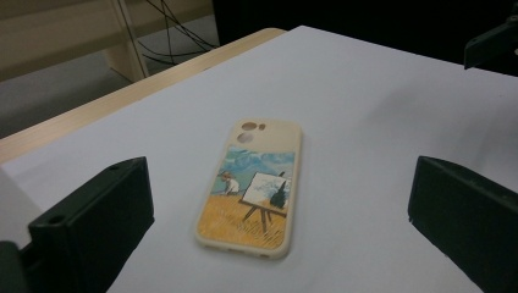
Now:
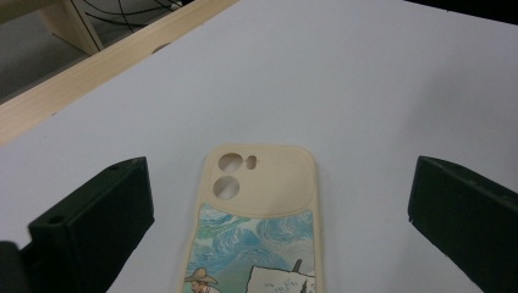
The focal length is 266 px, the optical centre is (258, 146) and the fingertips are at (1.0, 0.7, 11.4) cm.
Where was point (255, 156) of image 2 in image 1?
[264, 124]
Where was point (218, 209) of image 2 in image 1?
[239, 147]
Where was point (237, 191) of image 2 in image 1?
[251, 139]
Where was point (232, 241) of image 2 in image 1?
[246, 161]
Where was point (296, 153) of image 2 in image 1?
[290, 124]
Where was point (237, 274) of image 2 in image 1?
[247, 174]
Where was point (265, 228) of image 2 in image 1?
[266, 157]
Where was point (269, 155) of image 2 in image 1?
[273, 124]
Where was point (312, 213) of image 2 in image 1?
[295, 152]
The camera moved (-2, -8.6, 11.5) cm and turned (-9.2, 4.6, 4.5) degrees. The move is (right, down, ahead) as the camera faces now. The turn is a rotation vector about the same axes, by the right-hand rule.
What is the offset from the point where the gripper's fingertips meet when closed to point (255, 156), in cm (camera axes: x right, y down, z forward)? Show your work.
Same point in image 1: (264, 124)
Lens distortion: small
Corrected for the turn = (264, 124) rotated by (9.2, -4.6, -4.5) degrees = (239, 80)
Disparity in y = 80 - 156 = -76 px
Pixels from centre = 80 - 146 = -66 px
Depth = (focal length × move down - pixels from centre × move ahead) / disparity = (266 × (-8.6) - (-66) × 11.5) / (-76) = (-2287.6 - (-759)) / (-76) = -1528.6 / (-76) = 20.1 cm
Right of the camera = (x - centre x) × depth / focal length = (255 - 258) × 20.1 / 266 = -0.2 cm
Down from the camera = (y - centre y) × depth / focal length = (156 - 146) × 20.1 / 266 = 0.8 cm
From the fingertips = (right, down, depth) - fingertips = (-0.2, 0.8, 20.1) - (1.0, 0.7, 11.4) = (-1.2, 0.1, 8.7) cm
Between the fingers? no
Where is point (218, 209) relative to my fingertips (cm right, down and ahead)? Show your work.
Same point in image 1: (239, 147)
Lens distortion: small
Corrected for the turn = (239, 147) rotated by (9.2, -4.6, -4.5) degrees = (215, 106)
Disparity in y = 106 - 209 = -103 px
Pixels from centre = 106 - 146 = -40 px
Depth = (focal length × move down - pixels from centre × move ahead) / disparity = (266 × (-8.6) - (-40) × 11.5) / (-103) = (-2287.6 - (-460)) / (-103) = -1827.6 / (-103) = 17.7 cm
Right of the camera = (x - centre x) × depth / focal length = (218 - 258) × 17.7 / 266 = -2.7 cm
Down from the camera = (y - centre y) × depth / focal length = (209 - 146) × 17.7 / 266 = 4.2 cm
From the fingertips = (right, down, depth) - fingertips = (-2.7, 4.2, 17.7) - (1.0, 0.7, 11.4) = (-3.7, 3.5, 6.3) cm
Between the fingers? no
